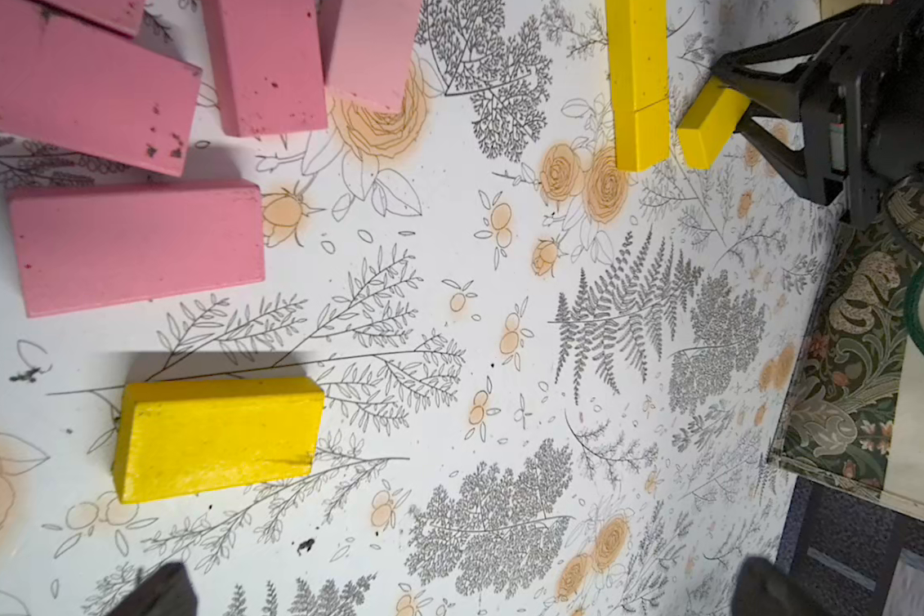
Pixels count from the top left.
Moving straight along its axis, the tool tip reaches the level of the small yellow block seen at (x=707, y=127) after 26.6 centimeters.
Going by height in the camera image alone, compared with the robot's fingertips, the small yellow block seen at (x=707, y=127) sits higher.
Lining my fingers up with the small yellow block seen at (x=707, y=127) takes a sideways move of 14.9 centimeters to the right.
